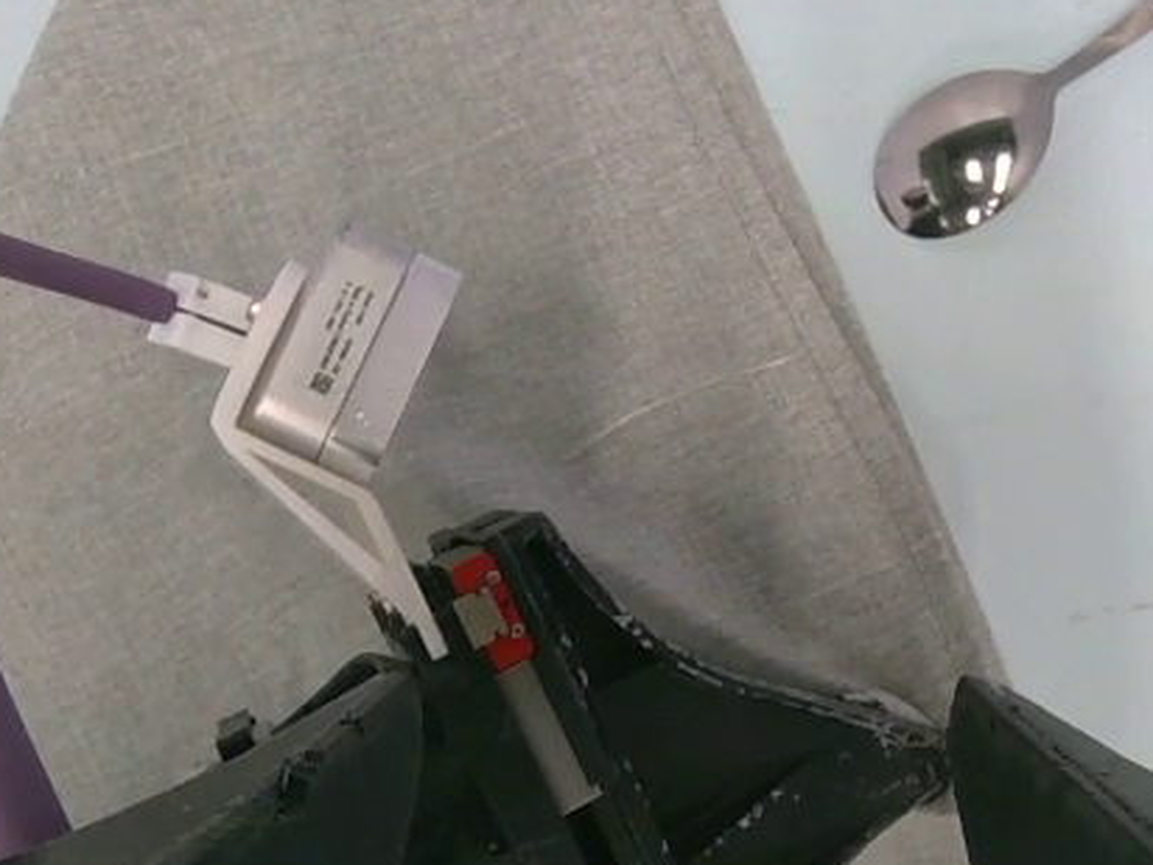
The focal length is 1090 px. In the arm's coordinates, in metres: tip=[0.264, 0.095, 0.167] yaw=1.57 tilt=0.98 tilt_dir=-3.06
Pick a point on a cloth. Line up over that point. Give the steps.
Cloth: pixel (499, 82)
Spot straight below the gripper: (729, 680)
Offset right in the picture ≈ -0.073 m
Offset up in the picture ≈ 0.173 m
Picture right, in the arm's axes = (cos(yaw), sin(yaw)) = (cos(1.57), sin(1.57)) = (0.001, 1.000)
Picture up, in the arm's axes = (-sin(yaw), cos(yaw)) = (-1.000, 0.001)
Move = offset right · picture right + offset up · picture up = -0.073 · (0.001, 1.000) + 0.173 · (-1.000, 0.001) = (-0.173, -0.073) m
Goal = tip + move = (0.264, 0.095) + (-0.173, -0.073) = (0.091, 0.022) m
Distance to move = √((-0.173)² + (-0.073)²) = 0.188 m
Lined up to begin with (within 0.02 m)? 0.188 ≥ 0.02, so no
